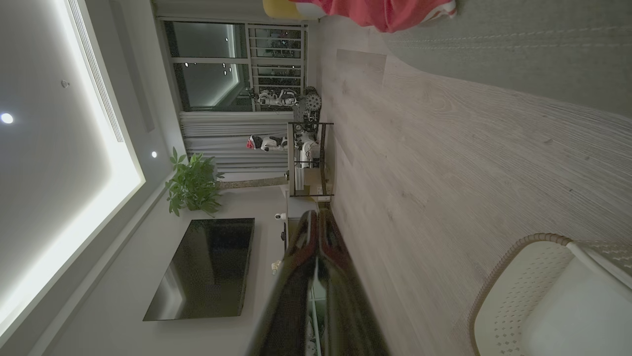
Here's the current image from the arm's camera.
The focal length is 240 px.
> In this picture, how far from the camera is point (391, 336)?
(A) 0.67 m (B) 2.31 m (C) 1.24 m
C
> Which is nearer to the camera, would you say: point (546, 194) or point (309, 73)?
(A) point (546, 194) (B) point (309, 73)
A
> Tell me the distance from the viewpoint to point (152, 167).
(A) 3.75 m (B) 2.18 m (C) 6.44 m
A
